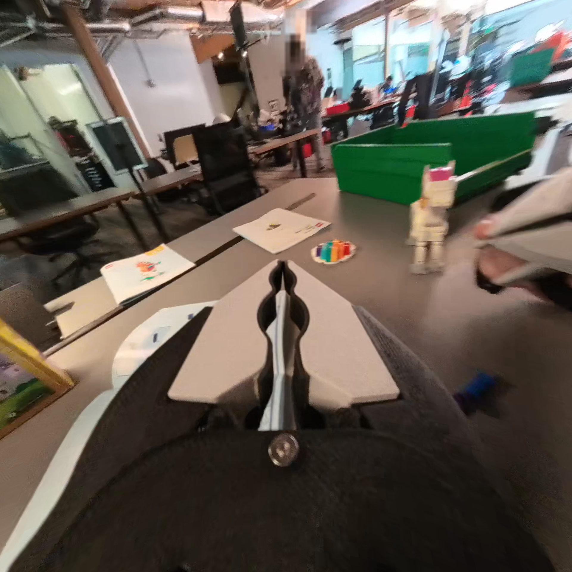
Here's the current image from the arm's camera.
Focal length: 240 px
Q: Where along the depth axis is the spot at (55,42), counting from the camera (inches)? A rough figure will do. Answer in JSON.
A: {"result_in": 145}
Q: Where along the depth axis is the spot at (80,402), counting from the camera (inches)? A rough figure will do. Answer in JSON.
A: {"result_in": 9}
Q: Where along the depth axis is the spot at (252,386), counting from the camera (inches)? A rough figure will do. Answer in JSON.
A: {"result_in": 3}
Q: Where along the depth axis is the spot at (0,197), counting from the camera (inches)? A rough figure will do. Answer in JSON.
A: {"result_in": 83}
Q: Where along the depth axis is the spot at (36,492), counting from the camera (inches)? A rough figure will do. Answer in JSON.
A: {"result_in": 7}
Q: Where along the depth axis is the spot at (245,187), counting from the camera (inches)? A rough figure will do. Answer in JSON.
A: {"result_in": 86}
